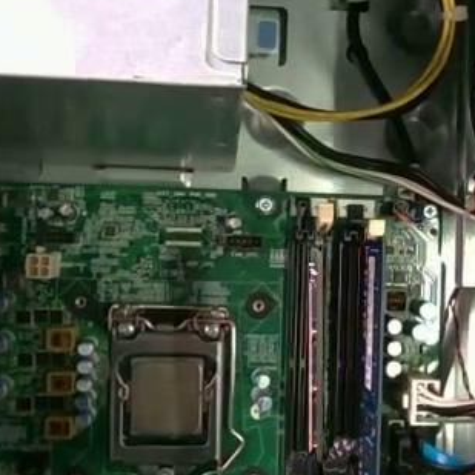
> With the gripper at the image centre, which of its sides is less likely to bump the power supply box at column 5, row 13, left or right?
right
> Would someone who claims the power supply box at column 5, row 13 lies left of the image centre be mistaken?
no
